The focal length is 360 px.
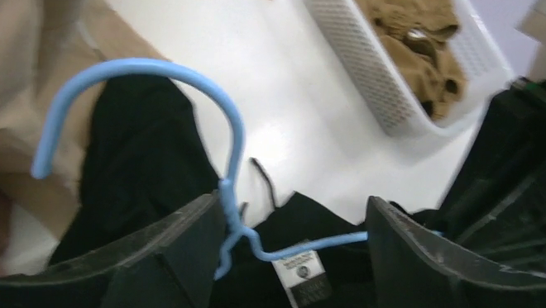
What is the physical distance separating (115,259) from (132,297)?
0.01m

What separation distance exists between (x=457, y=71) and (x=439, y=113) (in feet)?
0.36

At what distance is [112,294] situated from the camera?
6.6 cm

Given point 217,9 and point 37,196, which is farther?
point 217,9

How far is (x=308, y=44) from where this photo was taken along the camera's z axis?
55.3cm

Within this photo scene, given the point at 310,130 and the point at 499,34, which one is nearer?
the point at 310,130

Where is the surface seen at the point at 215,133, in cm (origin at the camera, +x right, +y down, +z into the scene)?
(-6.9, -2.5, 44.5)

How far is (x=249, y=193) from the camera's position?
17.09 inches

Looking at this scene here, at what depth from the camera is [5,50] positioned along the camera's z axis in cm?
14.8

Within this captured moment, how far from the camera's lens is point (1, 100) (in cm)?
17.9

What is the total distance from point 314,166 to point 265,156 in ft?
0.23

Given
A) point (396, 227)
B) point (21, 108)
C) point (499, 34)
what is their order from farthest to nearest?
point (499, 34) > point (21, 108) > point (396, 227)

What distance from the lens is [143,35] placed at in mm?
454

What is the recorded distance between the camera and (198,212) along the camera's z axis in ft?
0.39

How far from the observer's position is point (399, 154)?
1.800 feet

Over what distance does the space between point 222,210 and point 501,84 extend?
596 mm

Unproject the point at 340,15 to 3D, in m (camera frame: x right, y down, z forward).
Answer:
(0.097, -0.198, 0.507)

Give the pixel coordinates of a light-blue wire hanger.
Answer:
[238, 129]
